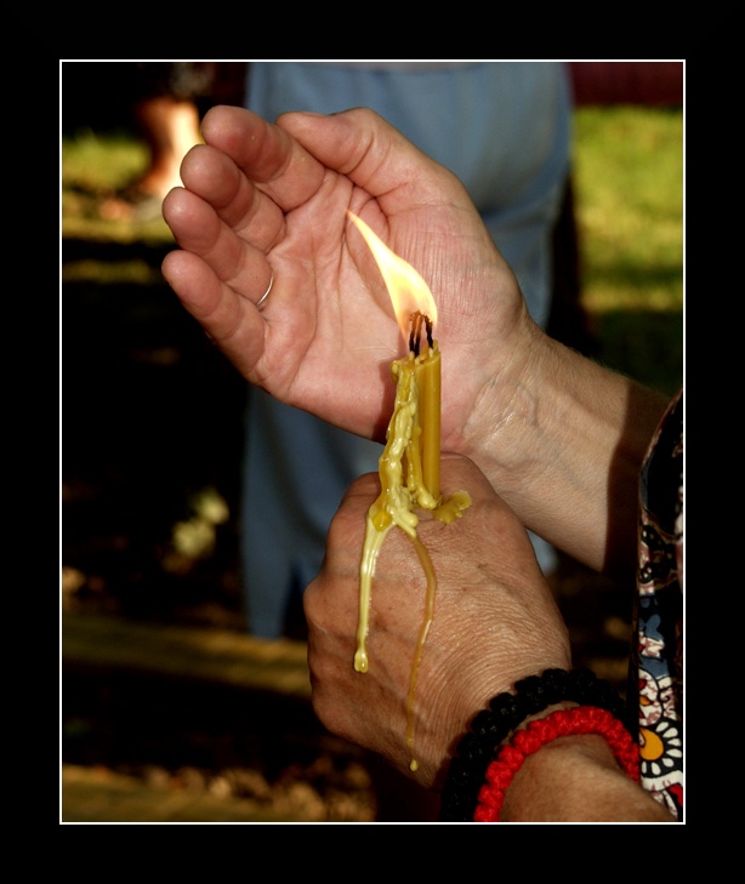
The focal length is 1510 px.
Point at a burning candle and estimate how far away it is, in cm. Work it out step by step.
Position in the image: (408, 450)
Edges: (408, 266), (413, 765)
Size in the image = sqrt((413 - 408)^2 + (765 - 266)^2) = 499 px
Real size: about 17.5 cm
Distance = focal length * real size / size in the image = 1510 * 17.5 / 499 = 53.0 cm
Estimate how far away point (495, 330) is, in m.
0.622
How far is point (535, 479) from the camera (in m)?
0.633
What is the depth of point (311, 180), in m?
0.598
